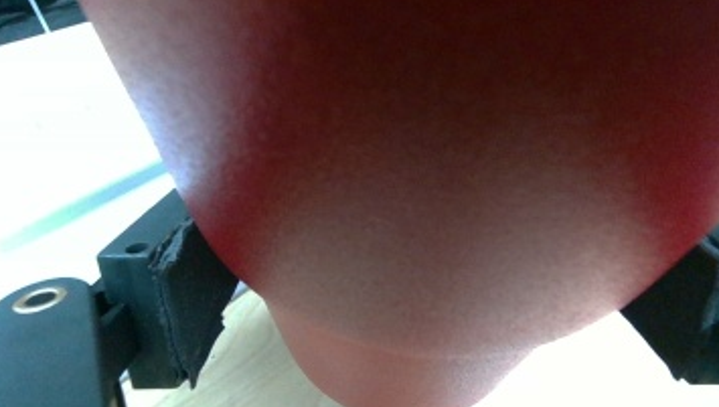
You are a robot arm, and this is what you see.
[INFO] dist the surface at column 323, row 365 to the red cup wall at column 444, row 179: 6.3 cm
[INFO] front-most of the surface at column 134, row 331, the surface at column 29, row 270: The surface at column 134, row 331
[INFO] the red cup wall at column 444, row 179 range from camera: 3.6 cm
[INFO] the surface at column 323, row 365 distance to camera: 8.7 cm
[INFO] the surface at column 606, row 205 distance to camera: 3.7 cm
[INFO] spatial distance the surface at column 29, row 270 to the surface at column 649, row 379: 26.0 cm
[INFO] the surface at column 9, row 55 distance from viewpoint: 31.8 cm
